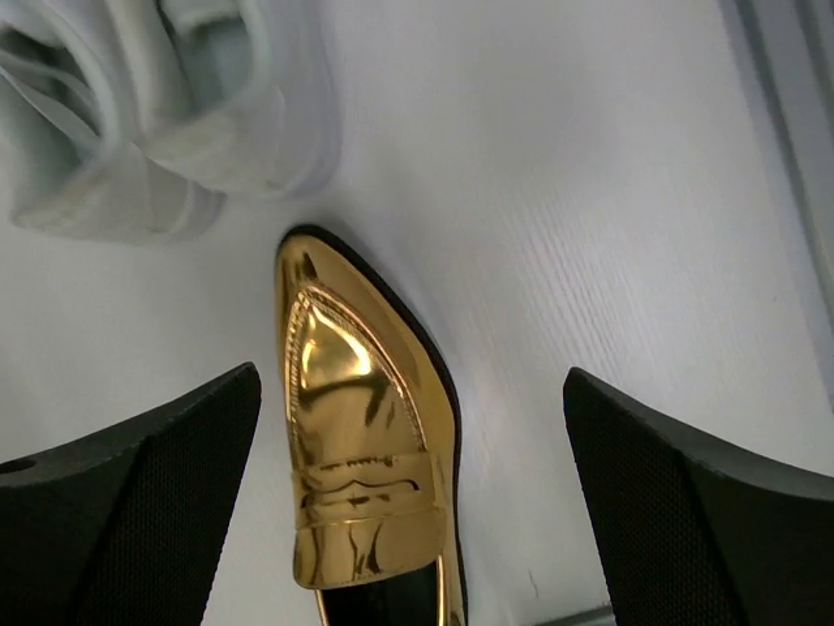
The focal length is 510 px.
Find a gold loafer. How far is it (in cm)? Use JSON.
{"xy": [369, 391], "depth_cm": 27.2}
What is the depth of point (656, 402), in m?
0.31
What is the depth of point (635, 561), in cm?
9.9
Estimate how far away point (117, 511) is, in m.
0.08
